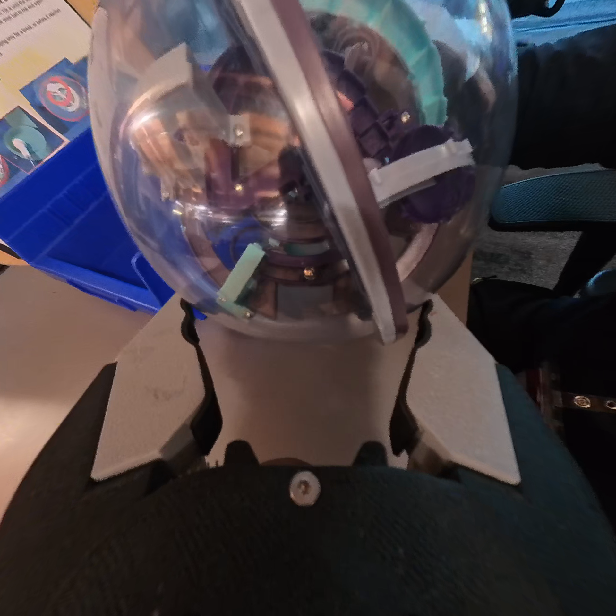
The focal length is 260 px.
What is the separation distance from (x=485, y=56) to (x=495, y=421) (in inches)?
3.78

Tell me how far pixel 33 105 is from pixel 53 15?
0.115 metres

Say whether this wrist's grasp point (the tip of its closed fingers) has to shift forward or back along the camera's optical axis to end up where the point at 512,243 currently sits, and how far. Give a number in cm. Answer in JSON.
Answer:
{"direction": "forward", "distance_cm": 92.1}

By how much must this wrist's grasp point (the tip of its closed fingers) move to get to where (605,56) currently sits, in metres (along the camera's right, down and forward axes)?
(0.260, -0.205, 0.073)

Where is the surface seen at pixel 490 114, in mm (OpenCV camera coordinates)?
(51, -55, 73)

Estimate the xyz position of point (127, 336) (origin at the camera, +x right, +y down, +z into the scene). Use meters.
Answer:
(-0.187, 0.029, 0.268)

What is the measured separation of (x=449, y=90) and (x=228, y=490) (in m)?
0.108

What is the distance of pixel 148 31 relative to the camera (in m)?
0.063

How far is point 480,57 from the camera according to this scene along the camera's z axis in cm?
6.9

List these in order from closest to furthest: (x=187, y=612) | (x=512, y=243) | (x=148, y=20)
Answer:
(x=187, y=612) < (x=148, y=20) < (x=512, y=243)

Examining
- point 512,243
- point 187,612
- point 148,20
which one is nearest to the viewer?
point 187,612

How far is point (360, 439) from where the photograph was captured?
18.3 centimetres

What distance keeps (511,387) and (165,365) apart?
4.10 inches

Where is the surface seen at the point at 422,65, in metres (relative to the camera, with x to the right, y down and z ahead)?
(0.029, -0.062, 0.066)

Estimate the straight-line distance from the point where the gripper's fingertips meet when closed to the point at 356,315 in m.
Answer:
0.070

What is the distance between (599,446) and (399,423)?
0.852 feet

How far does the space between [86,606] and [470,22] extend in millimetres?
141

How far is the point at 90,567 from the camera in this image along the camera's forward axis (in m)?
0.041

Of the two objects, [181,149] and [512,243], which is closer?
[181,149]

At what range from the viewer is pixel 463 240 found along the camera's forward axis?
85 mm

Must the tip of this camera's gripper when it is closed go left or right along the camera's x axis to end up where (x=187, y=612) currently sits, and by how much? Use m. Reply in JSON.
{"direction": "left", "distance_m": 0.017}

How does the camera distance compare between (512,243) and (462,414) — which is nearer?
(462,414)

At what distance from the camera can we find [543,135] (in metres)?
0.261

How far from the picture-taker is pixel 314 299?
84 millimetres

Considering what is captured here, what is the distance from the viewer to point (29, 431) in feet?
0.770

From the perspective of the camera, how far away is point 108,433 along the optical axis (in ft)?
0.206

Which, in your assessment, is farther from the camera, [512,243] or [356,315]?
[512,243]
